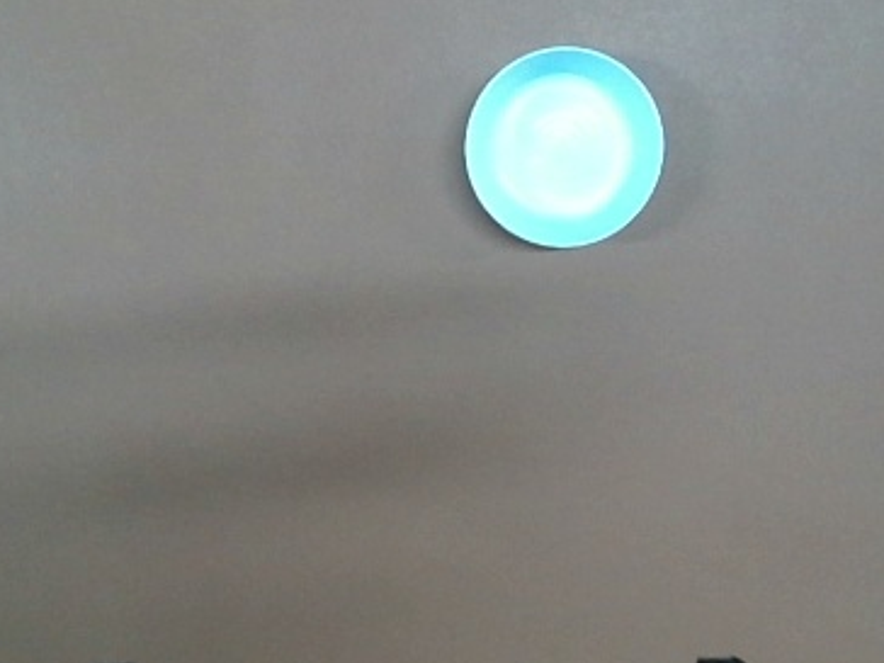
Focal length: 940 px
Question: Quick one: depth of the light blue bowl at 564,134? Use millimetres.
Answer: Estimated at 605 mm.

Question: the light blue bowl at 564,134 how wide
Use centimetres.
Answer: Best guess: 12.2 cm.

